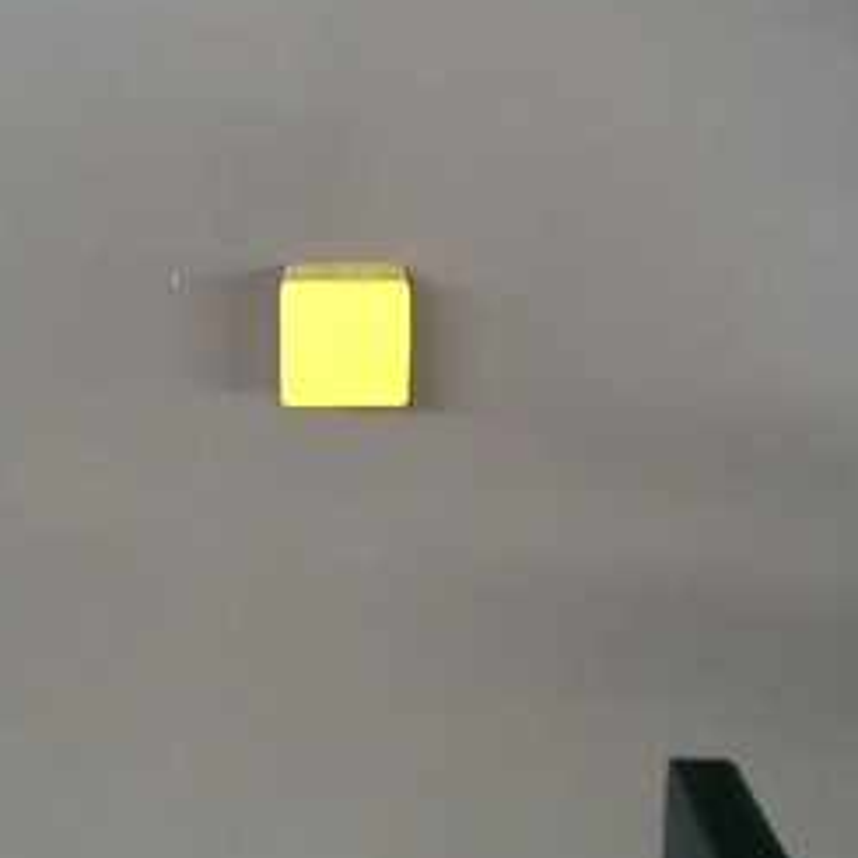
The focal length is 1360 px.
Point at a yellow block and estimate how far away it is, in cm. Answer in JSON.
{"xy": [348, 313], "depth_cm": 51.9}
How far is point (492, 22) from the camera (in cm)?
54.9
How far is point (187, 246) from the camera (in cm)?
56.7
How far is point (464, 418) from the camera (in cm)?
57.9
